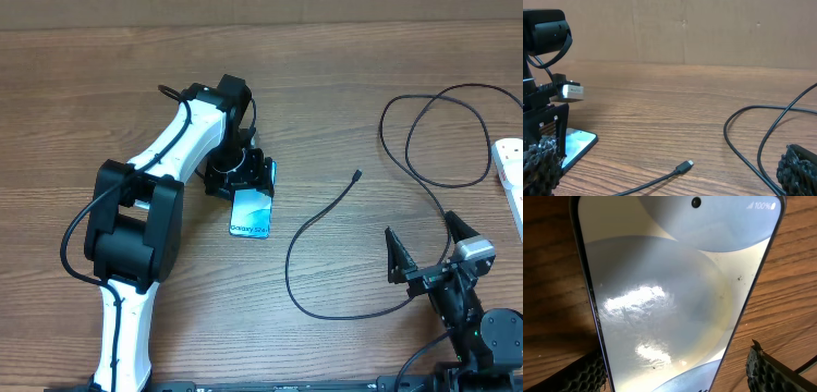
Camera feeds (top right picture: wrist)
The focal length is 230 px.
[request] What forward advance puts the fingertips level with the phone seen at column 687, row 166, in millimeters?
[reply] approx. 157mm
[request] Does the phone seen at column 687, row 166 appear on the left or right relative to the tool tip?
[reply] right
